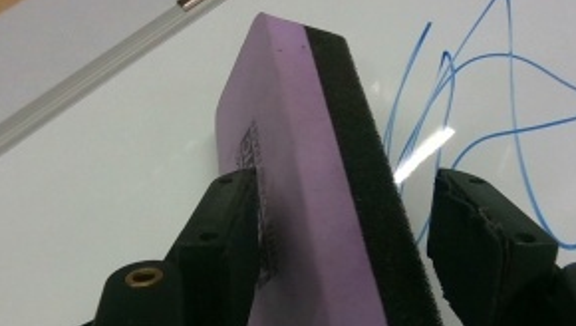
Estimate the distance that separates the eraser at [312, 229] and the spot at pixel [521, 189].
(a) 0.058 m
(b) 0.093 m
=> (b)
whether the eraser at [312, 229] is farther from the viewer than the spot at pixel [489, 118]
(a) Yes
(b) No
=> (b)
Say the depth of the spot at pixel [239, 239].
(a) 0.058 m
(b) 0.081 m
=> (b)
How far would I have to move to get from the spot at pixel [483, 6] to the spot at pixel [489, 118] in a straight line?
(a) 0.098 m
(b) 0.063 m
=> (b)
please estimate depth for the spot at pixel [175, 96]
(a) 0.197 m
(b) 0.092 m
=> (a)
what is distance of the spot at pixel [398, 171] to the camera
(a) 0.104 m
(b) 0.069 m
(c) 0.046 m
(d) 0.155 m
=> (d)
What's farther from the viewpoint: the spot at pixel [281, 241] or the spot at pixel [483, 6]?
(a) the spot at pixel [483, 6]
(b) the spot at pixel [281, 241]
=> (a)
